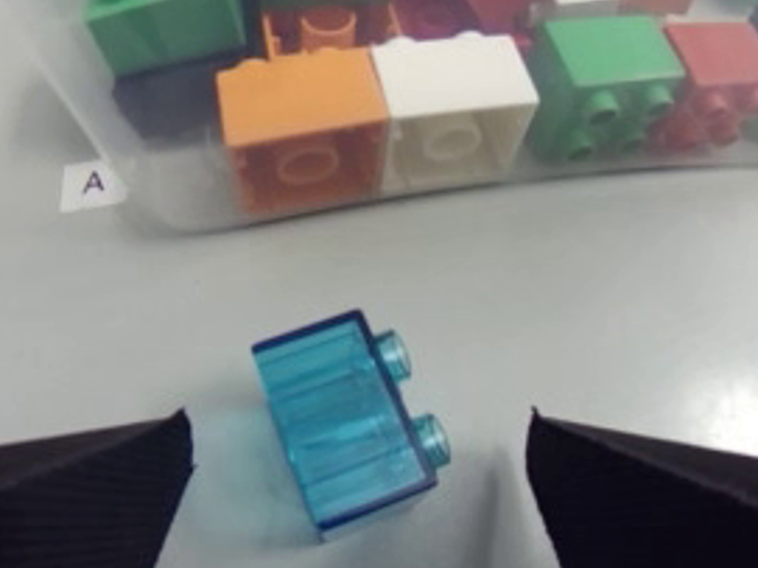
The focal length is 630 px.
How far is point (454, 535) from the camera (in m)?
0.114
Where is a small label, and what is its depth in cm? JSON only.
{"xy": [85, 186], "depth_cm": 14.9}
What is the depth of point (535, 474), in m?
0.101
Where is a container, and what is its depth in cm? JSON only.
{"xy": [454, 113], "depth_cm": 11.9}
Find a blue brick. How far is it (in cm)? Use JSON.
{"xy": [339, 426], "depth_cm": 9.4}
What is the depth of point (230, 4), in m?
0.087
